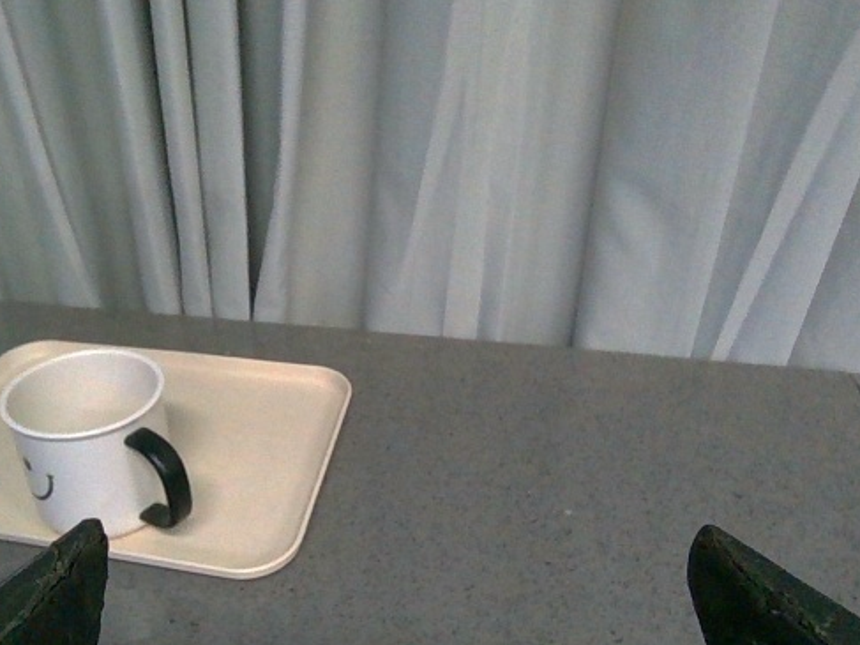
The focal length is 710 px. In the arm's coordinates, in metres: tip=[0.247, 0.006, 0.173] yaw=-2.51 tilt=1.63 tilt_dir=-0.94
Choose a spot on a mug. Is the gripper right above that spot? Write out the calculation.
Mug: at (83, 414)
Where the gripper would land: below the image
Error right in the image: about -0.181 m
Error up in the image: about 0.315 m
Image right, in the arm's axes = (cos(yaw), sin(yaw)) = (cos(-2.51), sin(-2.51)) = (-0.807, -0.590)
Image up, in the arm's axes = (-sin(yaw), cos(yaw)) = (0.590, -0.807)
Move = error right * image right + error up * image up = -0.181 * (-0.807, -0.590) + 0.315 * (0.590, -0.807) = (0.332, -0.147) m
Goal = tip + move = (0.247, 0.006) + (0.332, -0.147) = (0.579, -0.141) m
Distance to move = sqrt(0.332^2 + (-0.147)^2) = 0.363 m
Lined up (within 0.02 m)? 0.363 >= 0.02, so no
